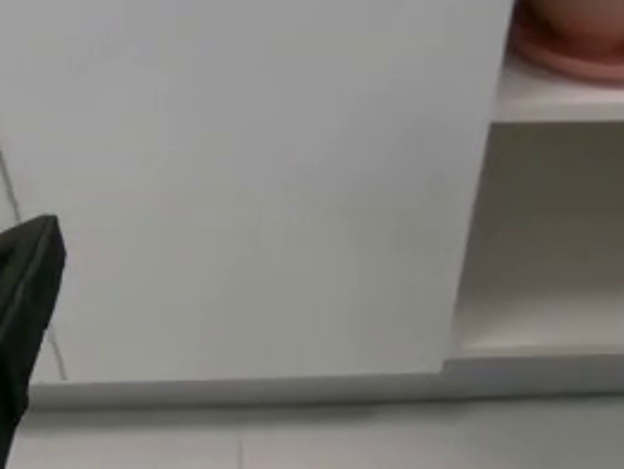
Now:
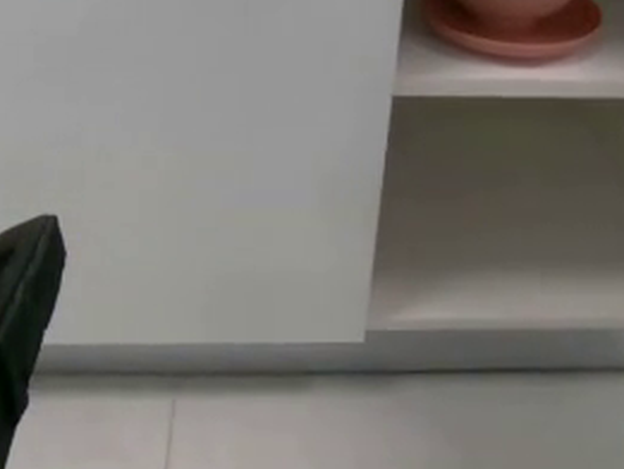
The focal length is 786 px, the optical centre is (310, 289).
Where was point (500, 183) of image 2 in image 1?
[566, 200]
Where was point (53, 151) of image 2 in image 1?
[133, 188]
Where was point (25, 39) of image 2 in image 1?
[110, 74]
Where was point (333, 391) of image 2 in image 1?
[404, 421]
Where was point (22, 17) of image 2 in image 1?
[109, 52]
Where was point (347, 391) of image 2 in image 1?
[419, 420]
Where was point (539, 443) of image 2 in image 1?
out of view
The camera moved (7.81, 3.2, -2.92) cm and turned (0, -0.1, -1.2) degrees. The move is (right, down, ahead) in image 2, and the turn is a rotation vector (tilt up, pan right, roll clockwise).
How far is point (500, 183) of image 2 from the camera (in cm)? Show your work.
Match in image 1: (566, 200)
Lens distortion: small
Corrected for the turn = (566, 200) rotated by (0, 0.1, 1.2) degrees = (569, 205)
Shift in x = 569 - 500 = 69 px
Pixels from centre = 569 - 310 = 259 px
Depth = (focal length · move right - pixels from centre · move ahead) / shift = (786 · 7.81 - 259 · (-2.92)) / 69 = (6138.66 - (-756.28)) / 69 = 6894.94 / 69 = 99.9 cm
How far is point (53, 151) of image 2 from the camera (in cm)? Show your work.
Match in image 1: (133, 188)
Lens distortion: small
Corrected for the turn = (133, 188) rotated by (0, 0.1, 1.2) degrees = (137, 184)
Shift in x = 137 - 53 = 84 px
Pixels from centre = 137 - 310 = -173 px
Depth = (focal length · move right - pixels from centre · move ahead) / shift = (786 · 7.81 - (-173) · (-2.92)) / 84 = (6138.66 - 505.16) / 84 = 5633.5 / 84 = 67.1 cm
